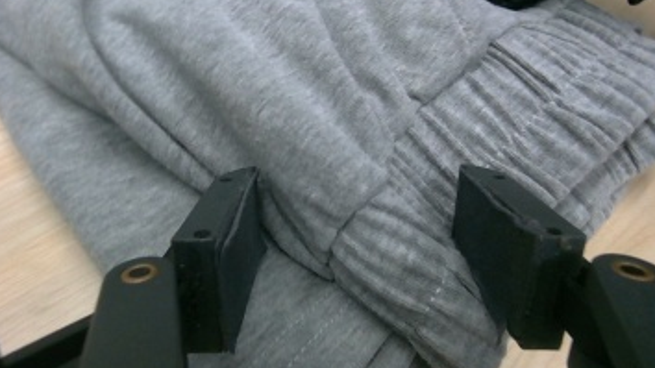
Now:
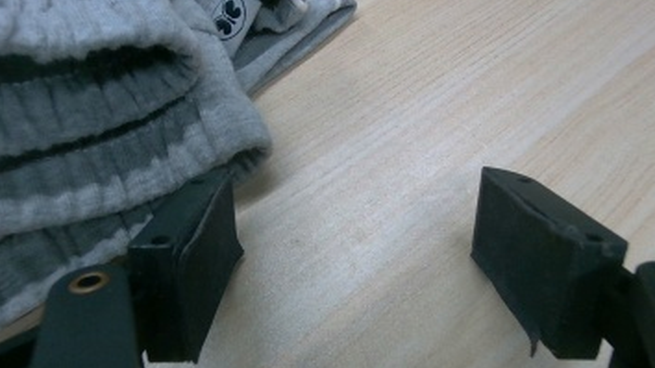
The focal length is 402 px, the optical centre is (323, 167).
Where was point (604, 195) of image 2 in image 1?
hidden
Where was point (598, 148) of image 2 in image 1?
hidden
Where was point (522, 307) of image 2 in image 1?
on the gripper
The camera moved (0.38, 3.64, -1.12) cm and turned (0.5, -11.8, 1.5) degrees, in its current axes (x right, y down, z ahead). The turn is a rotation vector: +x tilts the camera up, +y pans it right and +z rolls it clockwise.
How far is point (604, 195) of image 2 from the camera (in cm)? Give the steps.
In image 1: hidden, so can't triangulate
Depth by eye ≈ 11.6 cm
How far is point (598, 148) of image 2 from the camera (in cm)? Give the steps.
In image 1: hidden, so can't triangulate
Depth by eye ≈ 12.5 cm
